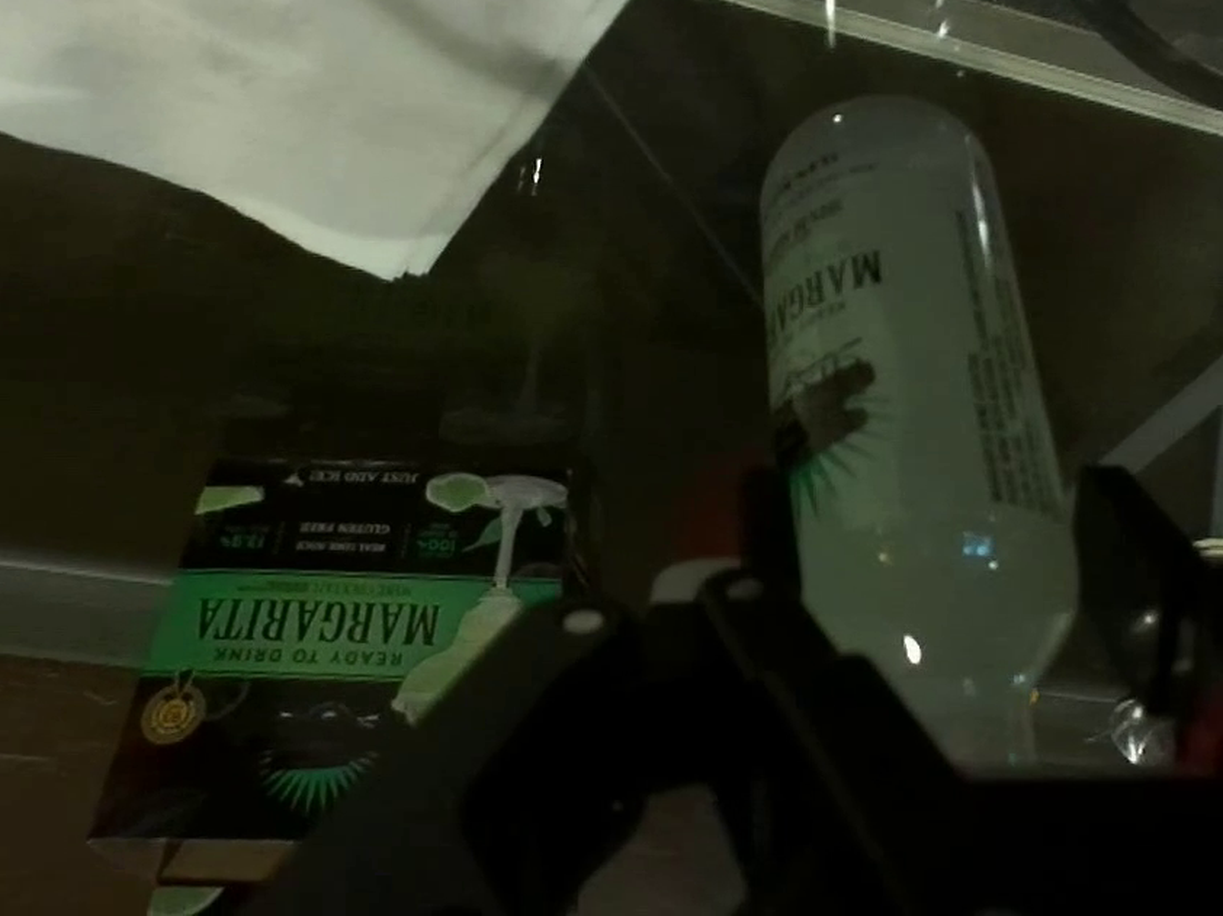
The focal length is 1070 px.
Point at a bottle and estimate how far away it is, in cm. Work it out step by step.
Location: (911, 427)
Edge pixels: (780, 463), (1045, 412)
Size in the image = √((1045 - 780)² + (463 - 412)²) = 270 px
True size ≈ 4.3 cm
Distance = focal length × true size / size in the image = 1070 × 4.3 / 270 = 17.0 cm
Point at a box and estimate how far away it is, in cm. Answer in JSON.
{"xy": [363, 565], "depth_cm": 30.1}
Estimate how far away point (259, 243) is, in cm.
26.8
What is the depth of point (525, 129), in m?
0.204
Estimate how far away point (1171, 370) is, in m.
0.302
